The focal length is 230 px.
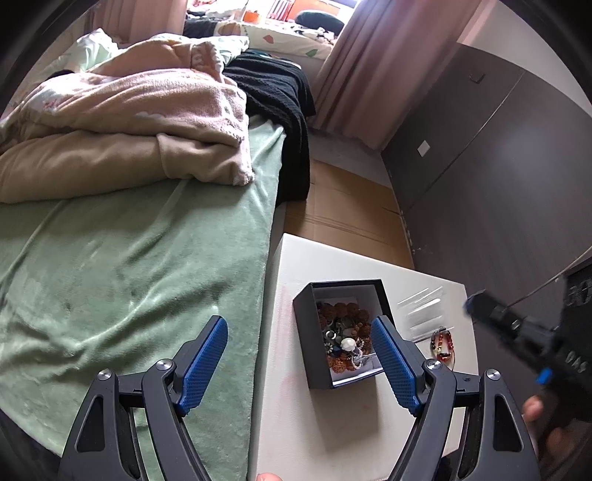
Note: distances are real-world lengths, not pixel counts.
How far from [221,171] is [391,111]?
1.402m

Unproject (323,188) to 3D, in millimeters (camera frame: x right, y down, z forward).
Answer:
(132, -350, 1119)

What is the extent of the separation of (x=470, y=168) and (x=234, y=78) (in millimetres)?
994

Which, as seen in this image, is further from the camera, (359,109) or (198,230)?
(359,109)

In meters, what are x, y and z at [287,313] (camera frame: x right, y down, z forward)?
(-0.012, 0.069, 0.273)

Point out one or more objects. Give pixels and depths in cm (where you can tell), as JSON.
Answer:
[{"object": "green sheet", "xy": [130, 278], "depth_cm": 22.0}, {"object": "dark wardrobe", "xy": [500, 167]}, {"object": "black knit cloth", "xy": [281, 104], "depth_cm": 50.1}, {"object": "white table", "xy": [333, 426], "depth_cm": 21.5}, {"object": "black box", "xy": [315, 340], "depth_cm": 22.3}, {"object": "beige blanket", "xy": [122, 122]}]

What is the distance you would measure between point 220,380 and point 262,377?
4.7cm

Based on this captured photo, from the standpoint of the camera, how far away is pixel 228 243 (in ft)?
0.963

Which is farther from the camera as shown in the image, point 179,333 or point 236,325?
point 236,325

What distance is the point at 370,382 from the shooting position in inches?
10.20

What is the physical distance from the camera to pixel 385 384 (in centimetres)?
26.4

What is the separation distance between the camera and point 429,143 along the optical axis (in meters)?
1.036

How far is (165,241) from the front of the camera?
262 millimetres

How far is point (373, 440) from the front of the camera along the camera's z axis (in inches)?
8.42

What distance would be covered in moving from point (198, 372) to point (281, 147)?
0.496 metres

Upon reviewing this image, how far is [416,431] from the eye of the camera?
4.5cm

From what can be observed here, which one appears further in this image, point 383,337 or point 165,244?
point 165,244

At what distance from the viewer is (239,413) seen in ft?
0.644
